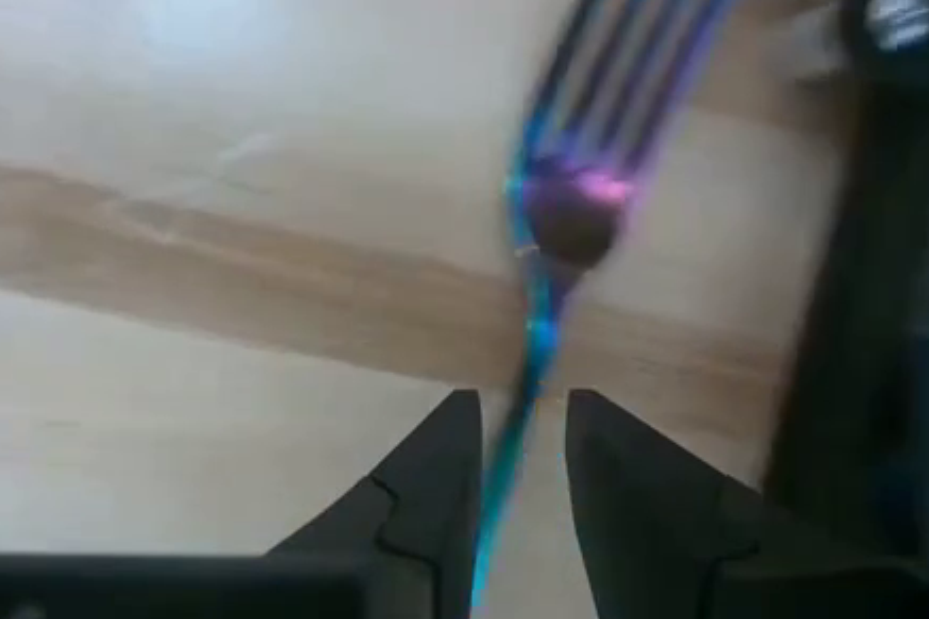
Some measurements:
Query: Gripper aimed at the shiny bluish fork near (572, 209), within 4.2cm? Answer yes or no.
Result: yes
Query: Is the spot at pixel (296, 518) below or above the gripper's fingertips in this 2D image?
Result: below
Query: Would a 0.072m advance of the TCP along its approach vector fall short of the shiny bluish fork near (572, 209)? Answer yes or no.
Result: no
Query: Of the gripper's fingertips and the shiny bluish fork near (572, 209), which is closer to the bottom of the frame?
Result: the gripper's fingertips
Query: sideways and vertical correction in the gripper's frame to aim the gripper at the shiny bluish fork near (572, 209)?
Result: right by 1.1cm, up by 2.6cm
